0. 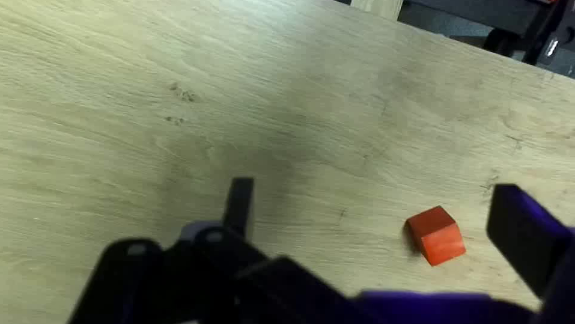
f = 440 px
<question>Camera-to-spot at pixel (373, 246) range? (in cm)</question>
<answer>Around 49.2 cm.</answer>
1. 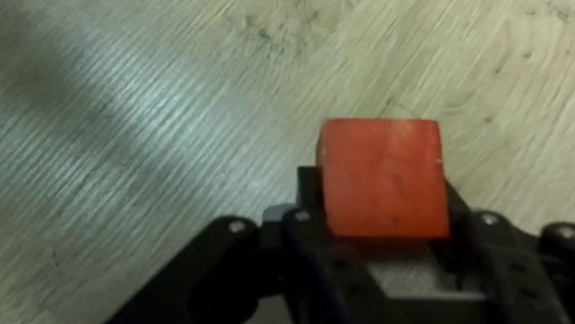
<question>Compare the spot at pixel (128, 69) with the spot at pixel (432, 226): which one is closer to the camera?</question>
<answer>That would be the spot at pixel (432, 226).</answer>
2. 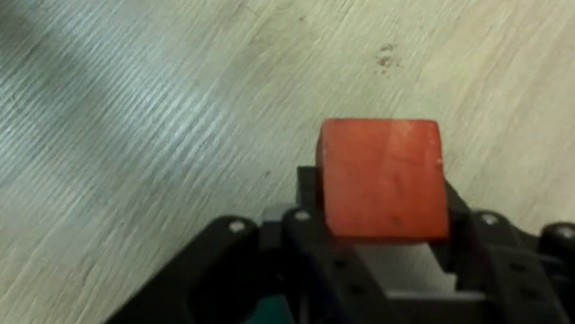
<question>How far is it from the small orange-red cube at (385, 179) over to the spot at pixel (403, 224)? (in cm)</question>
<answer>1.5 cm</answer>
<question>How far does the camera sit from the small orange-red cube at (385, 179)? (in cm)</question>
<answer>Roughly 14.0 cm from the viewpoint.</answer>
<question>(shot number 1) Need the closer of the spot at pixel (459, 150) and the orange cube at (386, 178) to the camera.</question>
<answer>The orange cube at (386, 178) is closer to the camera.</answer>
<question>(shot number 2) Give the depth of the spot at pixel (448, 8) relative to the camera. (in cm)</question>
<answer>Depth: 32.4 cm.</answer>
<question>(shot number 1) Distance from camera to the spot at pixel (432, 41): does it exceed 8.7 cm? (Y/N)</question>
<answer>Y.</answer>
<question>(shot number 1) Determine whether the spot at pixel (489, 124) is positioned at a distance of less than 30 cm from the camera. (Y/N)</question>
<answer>Y.</answer>
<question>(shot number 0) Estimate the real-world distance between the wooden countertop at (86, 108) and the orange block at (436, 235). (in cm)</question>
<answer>About 36.9 cm, straight-line.</answer>
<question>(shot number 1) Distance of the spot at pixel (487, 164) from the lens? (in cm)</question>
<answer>It's roughly 19.4 cm from the lens.</answer>
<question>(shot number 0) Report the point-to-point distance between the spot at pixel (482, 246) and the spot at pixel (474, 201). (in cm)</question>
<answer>I'd say 5.9 cm.</answer>
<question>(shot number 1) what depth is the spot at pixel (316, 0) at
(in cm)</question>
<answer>It's about 21.8 cm away.</answer>
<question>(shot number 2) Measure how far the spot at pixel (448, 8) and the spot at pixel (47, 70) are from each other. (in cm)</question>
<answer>My estimate is 28.1 cm.</answer>
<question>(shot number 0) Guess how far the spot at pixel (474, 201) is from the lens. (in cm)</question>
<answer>It's 49.0 cm away.</answer>
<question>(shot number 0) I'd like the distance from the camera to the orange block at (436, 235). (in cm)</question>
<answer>Roughly 46.3 cm.</answer>
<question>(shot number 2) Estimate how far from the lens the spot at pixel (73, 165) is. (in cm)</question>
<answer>I'd say 27.4 cm.</answer>
